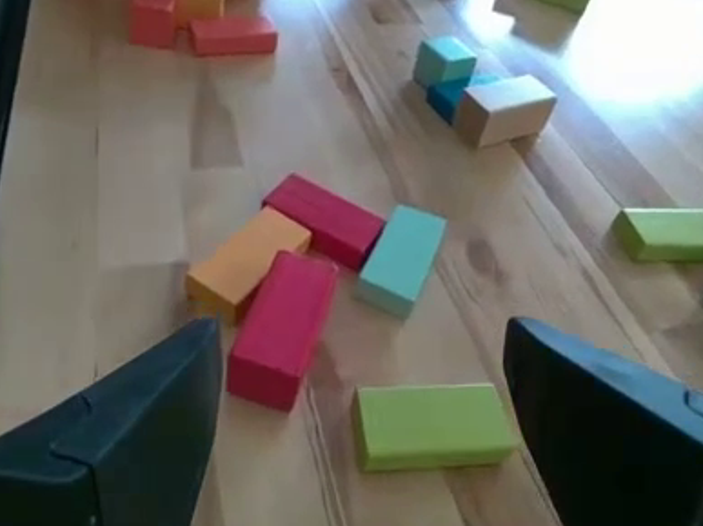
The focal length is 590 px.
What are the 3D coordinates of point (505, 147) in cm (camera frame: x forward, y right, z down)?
(39.9, 10.2, -7.7)

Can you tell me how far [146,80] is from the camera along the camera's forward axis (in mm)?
382

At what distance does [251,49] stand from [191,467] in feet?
1.260

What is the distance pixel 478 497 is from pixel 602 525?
0.168 m

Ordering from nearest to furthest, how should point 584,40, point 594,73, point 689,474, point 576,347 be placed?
point 689,474 → point 576,347 → point 594,73 → point 584,40

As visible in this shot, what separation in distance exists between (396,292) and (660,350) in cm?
13.7

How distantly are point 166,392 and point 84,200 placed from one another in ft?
0.854

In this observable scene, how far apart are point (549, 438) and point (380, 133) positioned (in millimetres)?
313

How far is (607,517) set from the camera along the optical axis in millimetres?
79

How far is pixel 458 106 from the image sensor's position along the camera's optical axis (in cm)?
39.1

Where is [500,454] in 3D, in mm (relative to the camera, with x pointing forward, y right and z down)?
(242, 59, 76)

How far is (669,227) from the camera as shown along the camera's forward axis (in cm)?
34.7

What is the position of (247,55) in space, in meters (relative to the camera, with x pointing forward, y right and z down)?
(0.423, -0.076, -0.152)

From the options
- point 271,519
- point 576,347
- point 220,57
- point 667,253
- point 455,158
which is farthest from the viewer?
point 220,57

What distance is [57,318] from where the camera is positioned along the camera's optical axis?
255mm

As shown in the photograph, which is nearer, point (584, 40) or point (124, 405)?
point (124, 405)

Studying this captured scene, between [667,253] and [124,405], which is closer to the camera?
[124,405]

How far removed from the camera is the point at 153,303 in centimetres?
26.9

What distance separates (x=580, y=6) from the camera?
565 mm

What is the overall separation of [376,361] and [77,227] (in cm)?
16.4

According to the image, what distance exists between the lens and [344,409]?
9.94 inches

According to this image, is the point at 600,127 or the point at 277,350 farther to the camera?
the point at 600,127

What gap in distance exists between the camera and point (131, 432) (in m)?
0.067
